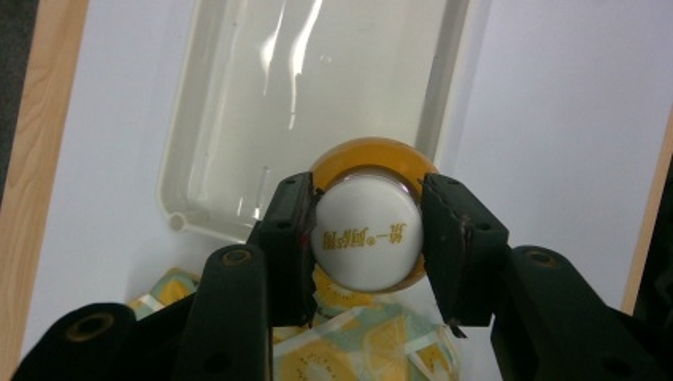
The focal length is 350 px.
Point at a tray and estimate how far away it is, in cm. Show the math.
Pixel: (238, 119)
Edge pixels: (181, 87), (414, 136)
Apparent size = √((414 - 181)² + (136 - 87)²) = 238 px
Actual size ≈ 18.7 cm
Distance from the camera = focal length × actual size / apparent size = 350 × 18.7 / 238 = 27.5 cm
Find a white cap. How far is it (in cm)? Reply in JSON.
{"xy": [365, 232], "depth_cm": 9.6}
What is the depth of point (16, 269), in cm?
35.5
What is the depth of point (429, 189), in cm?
9.7
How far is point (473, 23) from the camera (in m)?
0.273
